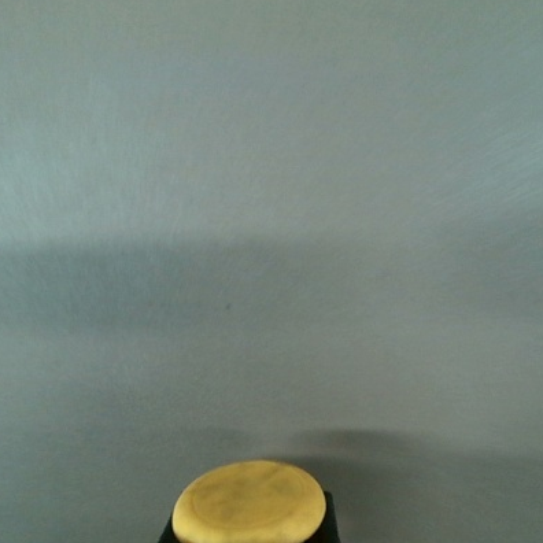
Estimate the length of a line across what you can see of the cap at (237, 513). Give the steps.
True size ~ 3.9 cm
Edges: (172, 519), (325, 505)
Size in pixels = sqrt((325 - 172)**2 + (519 - 505)**2) = 154 px
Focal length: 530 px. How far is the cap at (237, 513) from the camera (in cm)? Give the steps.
Depth = focal length * true size / size in pixels = 530 * 3.9 / 154 = 13.4 cm
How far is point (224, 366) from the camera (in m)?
0.18
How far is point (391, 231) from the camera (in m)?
0.16
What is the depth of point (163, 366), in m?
0.18
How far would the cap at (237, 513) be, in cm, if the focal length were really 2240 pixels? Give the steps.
Depth = focal length * true size / size in pixels = 2240 * 3.9 / 154 = 56.7 cm
